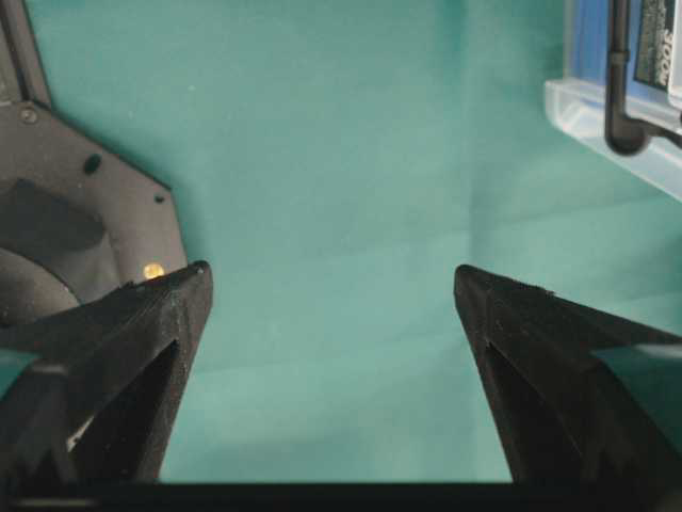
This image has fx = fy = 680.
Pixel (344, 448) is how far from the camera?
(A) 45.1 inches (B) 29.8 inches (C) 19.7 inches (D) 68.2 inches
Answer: C
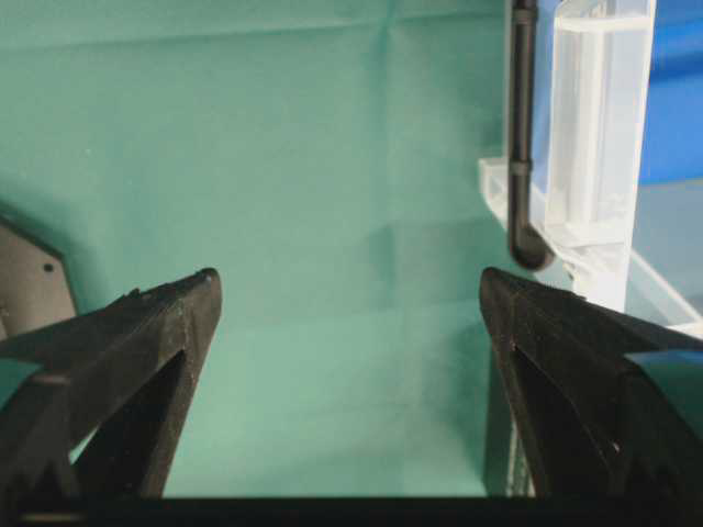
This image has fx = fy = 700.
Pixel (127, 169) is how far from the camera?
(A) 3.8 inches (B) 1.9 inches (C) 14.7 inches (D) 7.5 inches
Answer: C
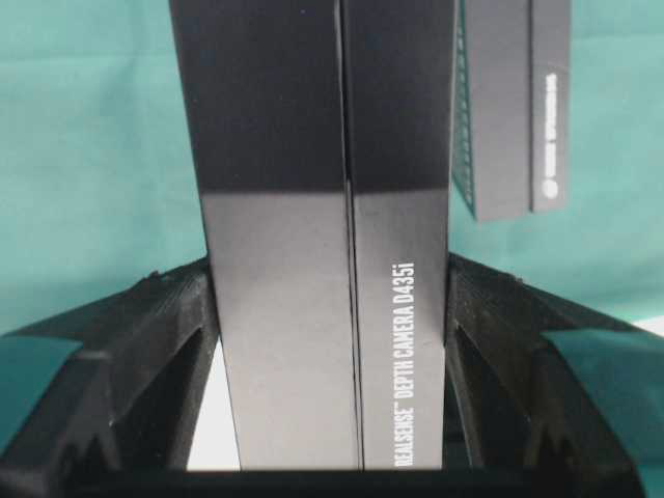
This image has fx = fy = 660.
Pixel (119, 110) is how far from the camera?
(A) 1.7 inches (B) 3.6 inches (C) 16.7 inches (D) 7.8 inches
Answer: C
